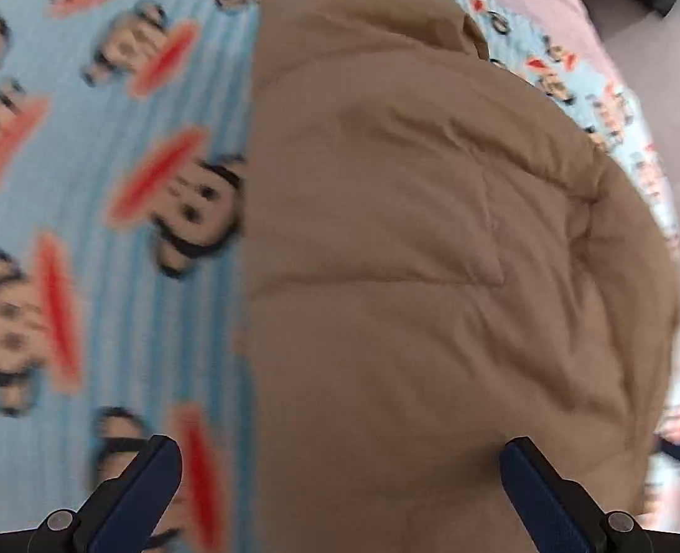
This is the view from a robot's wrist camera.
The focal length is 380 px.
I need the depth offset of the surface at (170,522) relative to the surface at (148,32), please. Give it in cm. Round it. approx. -6 centimeters
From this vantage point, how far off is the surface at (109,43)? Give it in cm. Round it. approx. 19 centimeters
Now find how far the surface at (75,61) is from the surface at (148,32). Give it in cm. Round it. approx. 5 centimeters
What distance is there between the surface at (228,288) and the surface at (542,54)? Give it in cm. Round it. approx. 51 centimeters
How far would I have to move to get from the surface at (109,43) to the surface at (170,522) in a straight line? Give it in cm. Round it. approx. 29 centimeters
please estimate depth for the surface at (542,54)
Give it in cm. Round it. approx. 41 centimeters
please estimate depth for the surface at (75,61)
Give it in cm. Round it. approx. 18 centimeters
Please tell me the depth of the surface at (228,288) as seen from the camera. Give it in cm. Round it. approx. 19 centimeters
